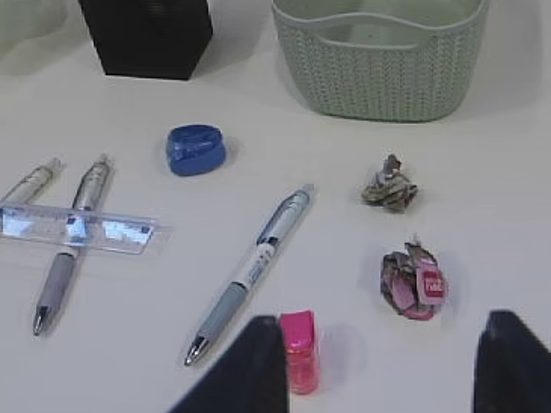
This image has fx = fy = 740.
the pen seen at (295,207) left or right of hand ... Left
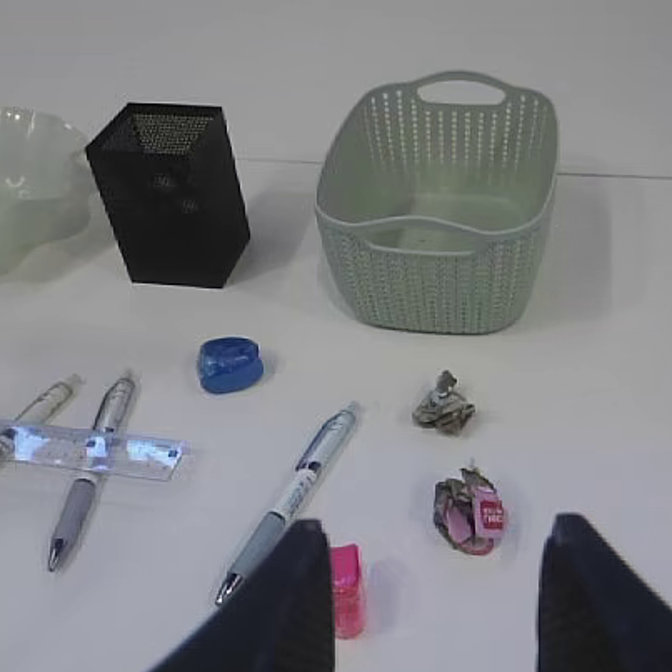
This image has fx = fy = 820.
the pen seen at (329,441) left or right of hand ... Left
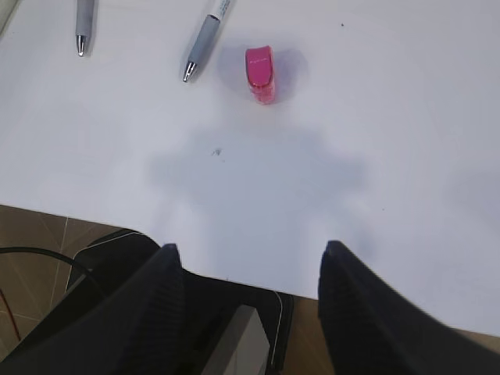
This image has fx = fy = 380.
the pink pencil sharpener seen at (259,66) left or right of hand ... Right
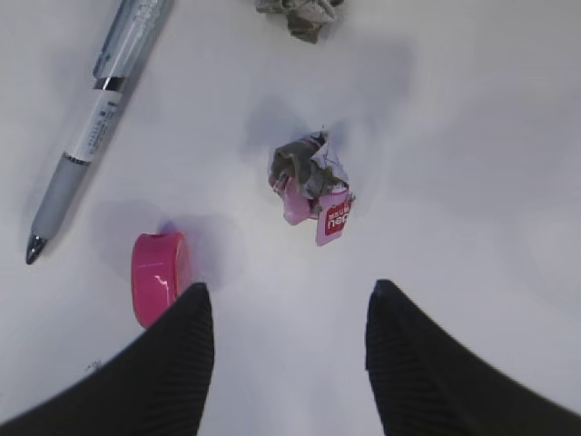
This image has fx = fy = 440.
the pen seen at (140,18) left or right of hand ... Left
